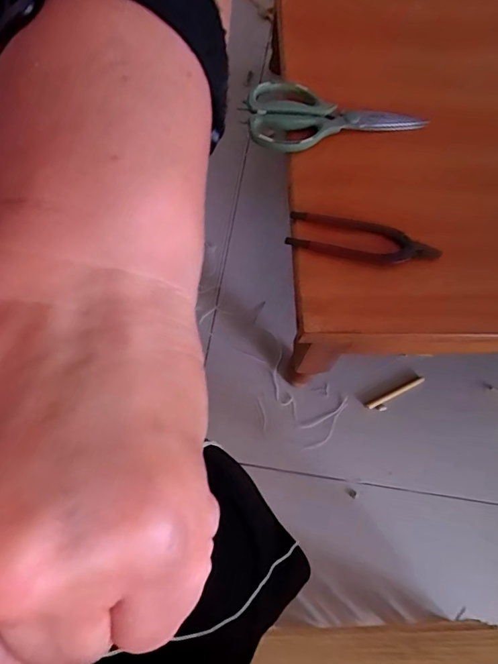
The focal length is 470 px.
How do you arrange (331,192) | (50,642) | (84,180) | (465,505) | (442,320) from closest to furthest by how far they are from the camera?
(50,642)
(84,180)
(442,320)
(331,192)
(465,505)

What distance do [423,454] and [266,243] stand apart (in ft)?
1.16

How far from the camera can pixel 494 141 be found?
513 millimetres

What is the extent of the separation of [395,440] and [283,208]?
13.37 inches

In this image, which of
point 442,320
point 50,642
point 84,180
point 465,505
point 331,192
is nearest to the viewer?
point 50,642

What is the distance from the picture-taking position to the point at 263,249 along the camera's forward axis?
0.64 meters

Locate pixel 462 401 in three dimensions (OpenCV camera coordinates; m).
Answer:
(0.299, 0.097, 0.657)

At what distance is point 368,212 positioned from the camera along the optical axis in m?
0.49

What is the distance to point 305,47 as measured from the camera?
0.65 m

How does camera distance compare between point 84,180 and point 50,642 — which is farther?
point 84,180

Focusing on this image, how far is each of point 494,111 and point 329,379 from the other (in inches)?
14.63

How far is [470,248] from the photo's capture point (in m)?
0.49

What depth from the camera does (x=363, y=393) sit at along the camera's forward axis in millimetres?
652

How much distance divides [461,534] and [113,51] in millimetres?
652

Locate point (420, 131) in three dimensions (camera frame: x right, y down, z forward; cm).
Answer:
(19.2, -22.5, 52.6)

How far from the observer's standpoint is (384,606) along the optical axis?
557mm

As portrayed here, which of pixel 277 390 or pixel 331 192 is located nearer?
pixel 331 192

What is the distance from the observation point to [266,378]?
652 mm

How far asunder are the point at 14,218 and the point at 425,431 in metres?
0.63

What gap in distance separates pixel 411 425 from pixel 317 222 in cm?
32.6

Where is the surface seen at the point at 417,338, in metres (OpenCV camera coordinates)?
(0.163, 0.006, 0.453)

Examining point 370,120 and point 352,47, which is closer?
point 370,120

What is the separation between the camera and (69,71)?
10.4 centimetres
